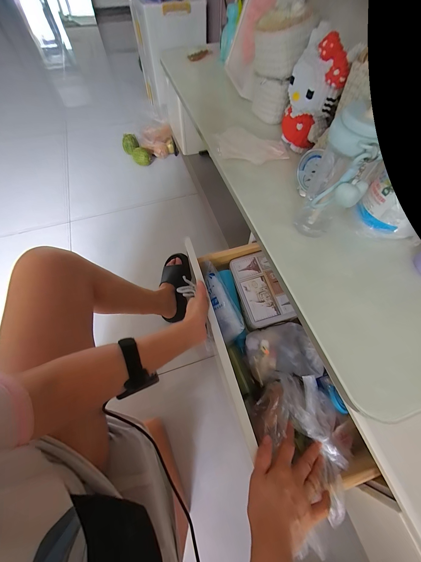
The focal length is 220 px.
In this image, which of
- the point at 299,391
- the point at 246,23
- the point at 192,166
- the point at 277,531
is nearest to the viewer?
the point at 277,531

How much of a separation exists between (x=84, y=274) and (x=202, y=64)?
1005 mm

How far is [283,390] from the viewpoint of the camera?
403 millimetres

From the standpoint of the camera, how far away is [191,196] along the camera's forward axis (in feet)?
3.64

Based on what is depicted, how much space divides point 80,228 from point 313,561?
4.618 ft

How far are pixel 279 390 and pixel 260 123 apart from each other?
2.425ft

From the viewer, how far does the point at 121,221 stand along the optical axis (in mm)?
1111

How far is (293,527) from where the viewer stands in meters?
0.28

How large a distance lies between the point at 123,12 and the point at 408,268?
8.578 feet

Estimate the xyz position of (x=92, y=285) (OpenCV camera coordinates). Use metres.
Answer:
(-0.236, 0.009, 0.443)

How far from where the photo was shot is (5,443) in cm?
20.9

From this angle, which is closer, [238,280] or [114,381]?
[114,381]

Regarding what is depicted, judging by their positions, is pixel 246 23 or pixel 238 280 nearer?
pixel 238 280

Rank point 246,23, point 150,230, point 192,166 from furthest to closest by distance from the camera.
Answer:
1. point 150,230
2. point 192,166
3. point 246,23

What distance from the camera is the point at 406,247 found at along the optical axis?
0.44 m

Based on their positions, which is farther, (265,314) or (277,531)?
(265,314)

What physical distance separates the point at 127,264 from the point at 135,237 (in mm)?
152

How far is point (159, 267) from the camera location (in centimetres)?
119.9

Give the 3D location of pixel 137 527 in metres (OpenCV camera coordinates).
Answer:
(-0.089, 0.302, 0.271)

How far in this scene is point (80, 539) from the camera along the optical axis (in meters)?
0.21

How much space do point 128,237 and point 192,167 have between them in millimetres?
470

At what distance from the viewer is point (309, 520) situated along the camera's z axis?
0.30m

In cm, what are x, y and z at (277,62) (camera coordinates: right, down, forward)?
(16.7, -54.4, 55.1)
